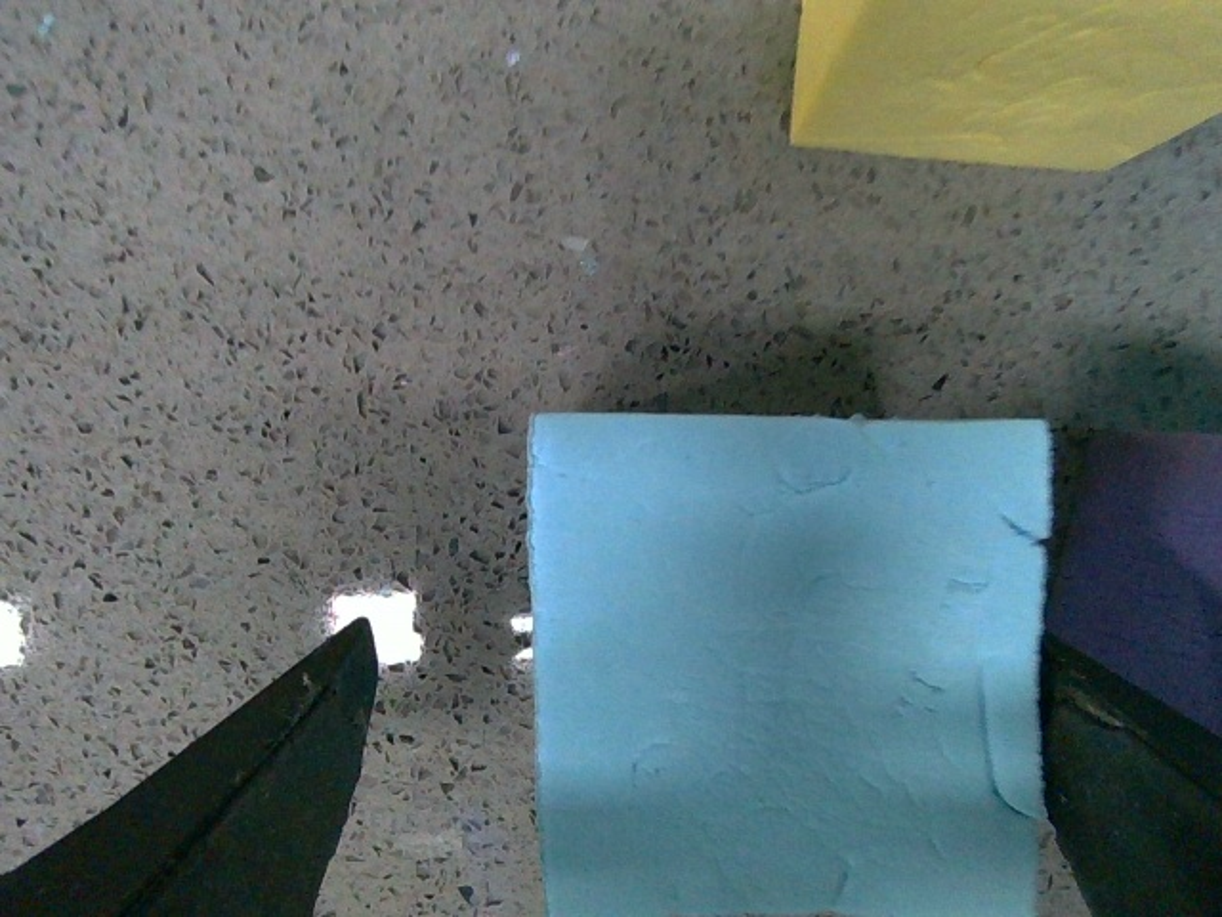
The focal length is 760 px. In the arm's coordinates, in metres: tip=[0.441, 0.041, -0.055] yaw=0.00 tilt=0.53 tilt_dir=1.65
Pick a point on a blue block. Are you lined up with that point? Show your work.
Blue block: at (787, 606)
Going straight down, the gripper lands at: (671, 638)
Error right in the picture ≈ 0.012 m
Error up in the picture ≈ 0.007 m
Picture right, in the arm's axes = (cos(yaw), sin(yaw)) = (cos(0.00), sin(0.00)) = (1.000, 0.000)
Picture up, in the arm's axes = (-sin(yaw), cos(yaw)) = (0.000, 1.000)
Move = error right × picture right + error up × picture up = 0.012 × (1.000, 0.000) + 0.007 × (0.000, 1.000) = (0.012, 0.007) m
Goal = tip + move = (0.441, 0.041) + (0.012, 0.007) = (0.453, 0.048) m
Distance to move = √(0.012² + 0.007²) = 0.014 m
Lined up (within 0.02 m)? 0.014 < 0.02, so yes
